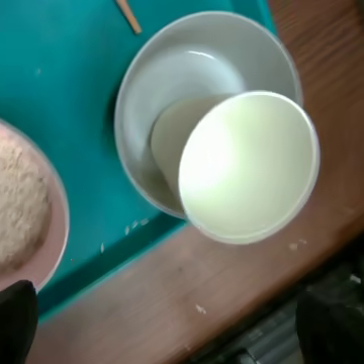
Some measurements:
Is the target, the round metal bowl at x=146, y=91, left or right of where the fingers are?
From what I can see, left.
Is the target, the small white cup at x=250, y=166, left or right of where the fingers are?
From what I can see, right.
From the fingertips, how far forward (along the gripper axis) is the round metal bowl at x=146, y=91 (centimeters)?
14.1 centimeters.
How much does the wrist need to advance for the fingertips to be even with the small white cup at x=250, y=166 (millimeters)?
82 millimeters from the fingertips.
